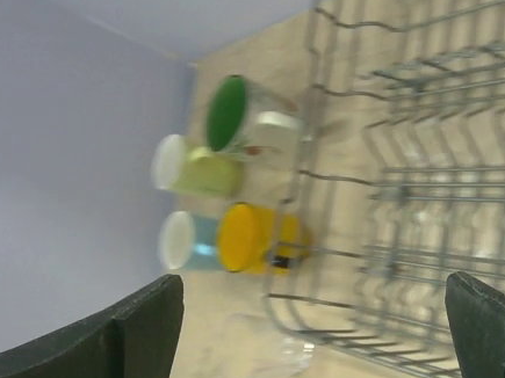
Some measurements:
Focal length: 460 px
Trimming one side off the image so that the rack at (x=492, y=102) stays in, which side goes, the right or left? Left.
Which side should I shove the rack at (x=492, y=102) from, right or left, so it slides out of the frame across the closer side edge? Left.
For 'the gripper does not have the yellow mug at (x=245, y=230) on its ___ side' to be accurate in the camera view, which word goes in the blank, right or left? Right.
